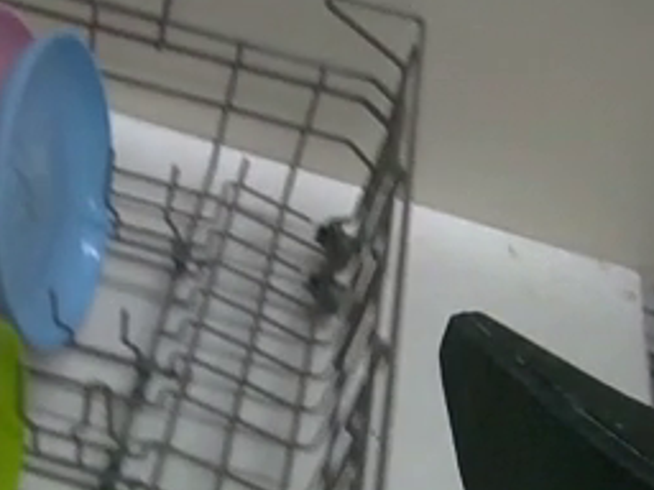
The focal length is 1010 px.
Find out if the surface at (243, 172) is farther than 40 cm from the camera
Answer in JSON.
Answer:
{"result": true}
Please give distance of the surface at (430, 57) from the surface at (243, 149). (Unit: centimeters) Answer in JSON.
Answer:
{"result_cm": 17.6}
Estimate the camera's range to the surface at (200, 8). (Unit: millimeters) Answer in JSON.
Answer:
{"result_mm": 772}
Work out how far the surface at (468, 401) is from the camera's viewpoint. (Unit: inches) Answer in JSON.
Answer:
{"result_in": 5.5}
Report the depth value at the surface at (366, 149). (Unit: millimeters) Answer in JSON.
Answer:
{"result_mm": 840}
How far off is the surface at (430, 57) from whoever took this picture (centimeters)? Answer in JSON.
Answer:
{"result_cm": 77.3}
